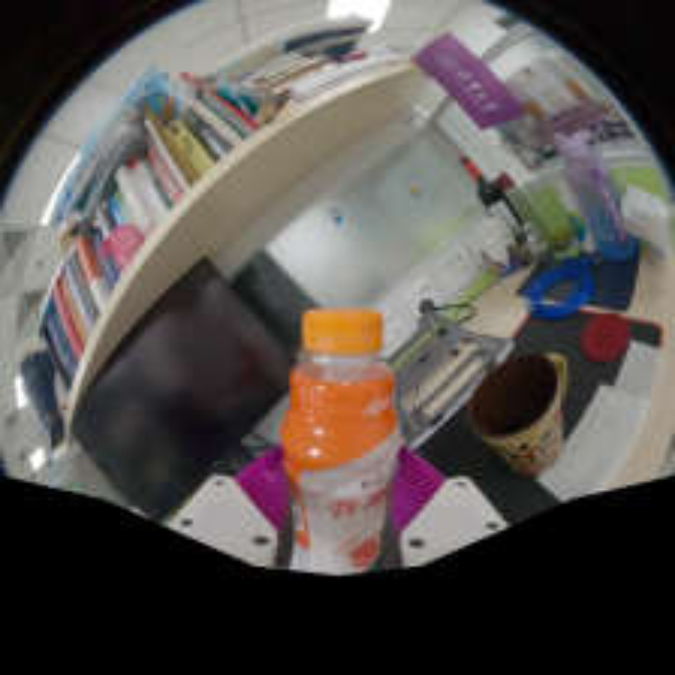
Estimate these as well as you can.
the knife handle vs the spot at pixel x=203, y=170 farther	Can't see any knife handle
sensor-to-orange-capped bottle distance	95 mm
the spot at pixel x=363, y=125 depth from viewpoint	418 mm
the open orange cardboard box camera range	No open orange cardboard box in view
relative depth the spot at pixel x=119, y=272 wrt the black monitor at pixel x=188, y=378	-126 mm
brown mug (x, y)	x=522, y=411
